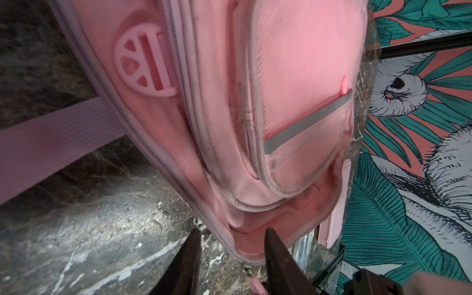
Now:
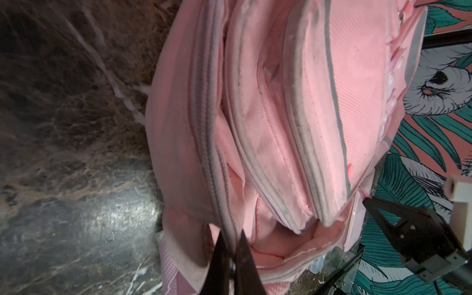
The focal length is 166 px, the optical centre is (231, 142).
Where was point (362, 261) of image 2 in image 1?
[343, 262]
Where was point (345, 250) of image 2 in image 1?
[328, 246]
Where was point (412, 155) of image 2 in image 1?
[381, 153]
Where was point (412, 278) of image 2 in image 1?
[390, 274]
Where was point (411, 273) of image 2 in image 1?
[389, 269]
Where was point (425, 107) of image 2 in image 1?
[389, 109]
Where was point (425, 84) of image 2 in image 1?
[387, 89]
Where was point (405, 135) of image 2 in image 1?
[374, 135]
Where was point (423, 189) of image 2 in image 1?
[393, 184]
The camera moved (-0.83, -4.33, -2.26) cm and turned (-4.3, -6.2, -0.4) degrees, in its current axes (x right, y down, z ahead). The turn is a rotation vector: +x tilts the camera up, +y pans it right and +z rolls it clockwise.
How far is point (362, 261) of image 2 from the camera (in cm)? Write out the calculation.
In image 1: (343, 262)
Lens distortion: small, but non-square pixels can throw off triangulation
Depth by eye ≈ 66.6 cm
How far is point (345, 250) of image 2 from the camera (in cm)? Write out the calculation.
In image 1: (328, 246)
Lens distortion: small, but non-square pixels can throw off triangulation
Depth by eye ≈ 40.8 cm
